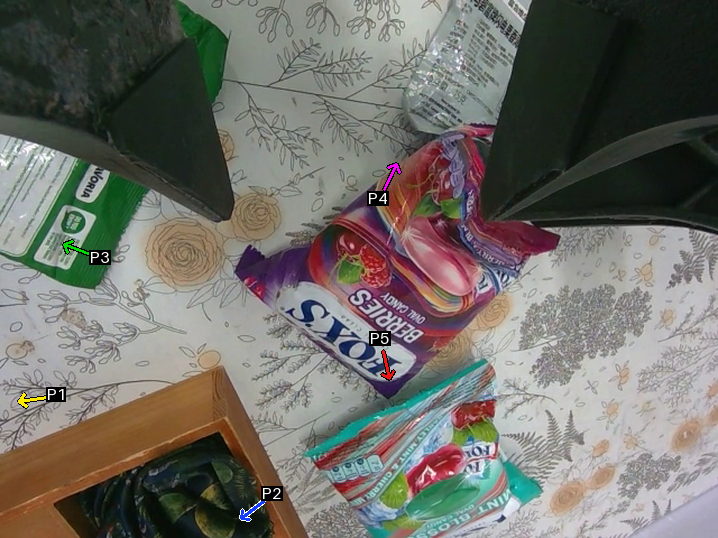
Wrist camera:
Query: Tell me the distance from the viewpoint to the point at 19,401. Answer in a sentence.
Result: The point at 19,401 appears at a camera distance of 0.229 m.
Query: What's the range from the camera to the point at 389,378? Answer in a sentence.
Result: The estimated depth of the point at 389,378 from the camera is 0.267 m.
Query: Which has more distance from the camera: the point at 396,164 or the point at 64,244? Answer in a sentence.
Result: Between the point at 64,244 and the point at 396,164, the one lying at greater depth is the point at 396,164.
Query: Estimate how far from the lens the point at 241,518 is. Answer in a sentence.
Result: Relative to the camera, the point at 241,518 sits at a depth of 0.222 m.
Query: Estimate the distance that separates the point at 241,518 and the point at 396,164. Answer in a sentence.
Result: The vector from the point at 241,518 to the point at 396,164 has a length of 0.206 m.
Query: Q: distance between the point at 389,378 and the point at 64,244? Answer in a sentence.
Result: The direct distance between the point at 389,378 and the point at 64,244 works out to 0.185 m.
